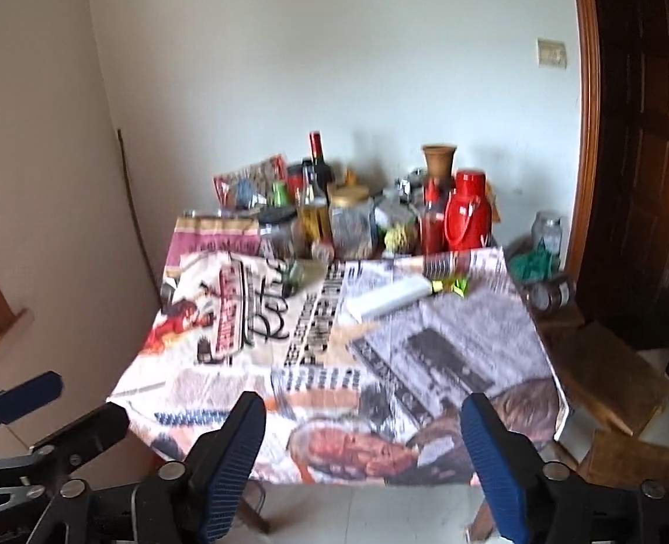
Tell me the distance from the viewpoint to pixel <630, 182>. Report lengths in inches. Format: JSON

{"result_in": 55.1}

Tell me the distance from the viewpoint to pixel <229, 396>. Report lengths in inches. Format: JSON

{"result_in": 21.0}

Tell me the distance from the viewpoint to pixel <218, 139>. Report lengths in inches. Format: JSON

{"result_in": 41.7}

Tell me the distance from the viewpoint to pixel <201, 392>. Report lengths in inches. Format: JSON

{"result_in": 21.6}

Tell me the distance from the viewpoint to pixel <569, 429>. Report lengths in inches. Format: JSON

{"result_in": 40.0}

Tell me the distance from the viewpoint to pixel <332, 68>. Report lengths in inches. Format: JSON

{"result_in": 35.9}

I'd like the distance from the camera to pixel <599, 46>. Report lengths in inches. Format: JSON

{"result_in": 27.2}

